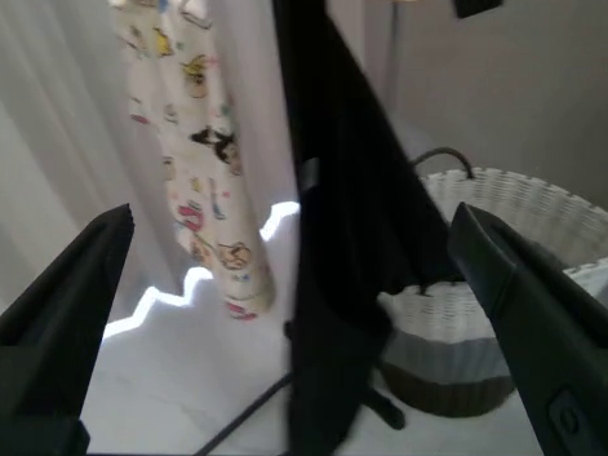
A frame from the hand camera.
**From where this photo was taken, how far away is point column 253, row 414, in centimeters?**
101.6

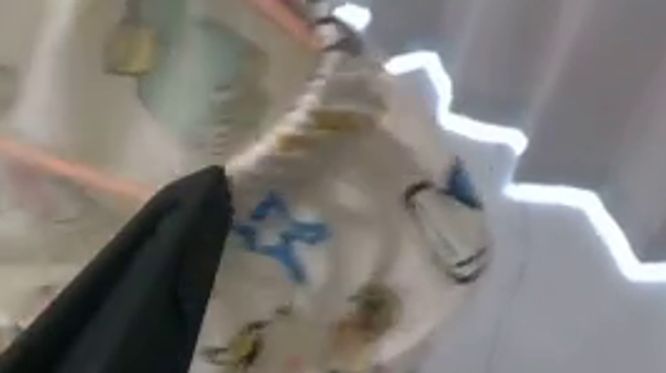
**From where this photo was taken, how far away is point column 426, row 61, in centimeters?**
157.6

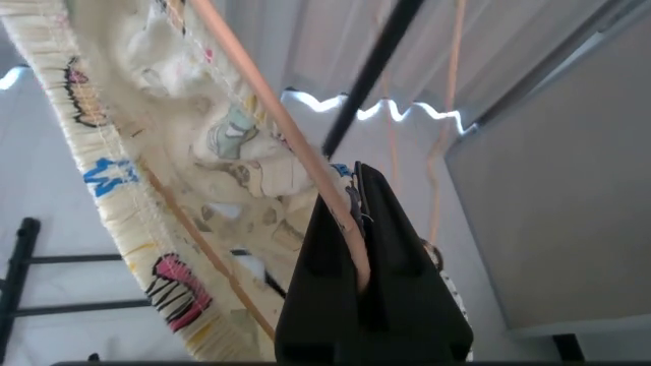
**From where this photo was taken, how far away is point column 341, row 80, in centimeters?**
137.8

